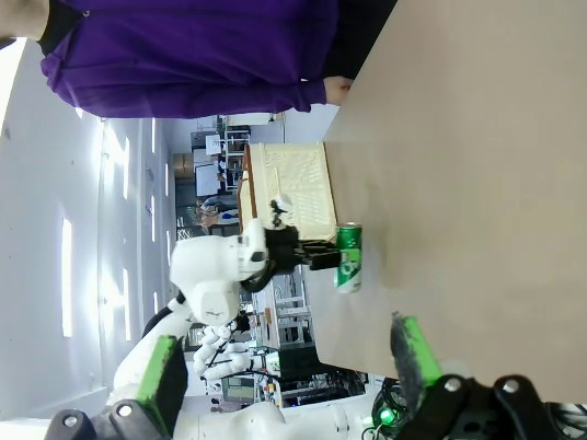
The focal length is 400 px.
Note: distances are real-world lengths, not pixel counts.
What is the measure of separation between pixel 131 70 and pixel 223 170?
14.873 ft

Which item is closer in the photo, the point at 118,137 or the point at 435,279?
the point at 435,279

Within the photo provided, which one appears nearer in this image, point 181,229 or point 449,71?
point 449,71

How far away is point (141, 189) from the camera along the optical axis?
5.09 m

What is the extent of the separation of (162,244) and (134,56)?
4619mm

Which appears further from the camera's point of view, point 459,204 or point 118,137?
point 118,137

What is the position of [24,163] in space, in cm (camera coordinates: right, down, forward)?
(-201.3, -43.0, 245.2)

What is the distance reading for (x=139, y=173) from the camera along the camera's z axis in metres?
5.12

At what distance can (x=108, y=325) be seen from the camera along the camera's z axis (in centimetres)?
414.5

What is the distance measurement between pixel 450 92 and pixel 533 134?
0.520 feet

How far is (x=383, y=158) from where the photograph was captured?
0.69 meters

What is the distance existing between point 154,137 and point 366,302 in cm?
507.7

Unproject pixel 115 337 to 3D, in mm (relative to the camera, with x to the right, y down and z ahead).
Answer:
(-2145, 1416, 4270)

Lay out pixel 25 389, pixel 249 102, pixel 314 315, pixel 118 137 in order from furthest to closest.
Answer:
pixel 118 137
pixel 25 389
pixel 314 315
pixel 249 102

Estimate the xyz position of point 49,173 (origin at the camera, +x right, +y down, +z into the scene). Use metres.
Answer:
(-2.092, -0.407, 2.922)

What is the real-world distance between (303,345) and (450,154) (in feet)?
10.07

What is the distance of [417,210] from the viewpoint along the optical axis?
58.9 cm

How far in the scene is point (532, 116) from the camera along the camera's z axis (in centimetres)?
33.7

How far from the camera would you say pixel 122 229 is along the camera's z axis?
193.36 inches

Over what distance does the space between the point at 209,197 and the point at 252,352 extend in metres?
2.48

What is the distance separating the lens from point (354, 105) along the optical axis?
0.80m

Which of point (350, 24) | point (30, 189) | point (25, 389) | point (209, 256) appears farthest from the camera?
point (30, 189)

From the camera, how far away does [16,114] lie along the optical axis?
2.30 m
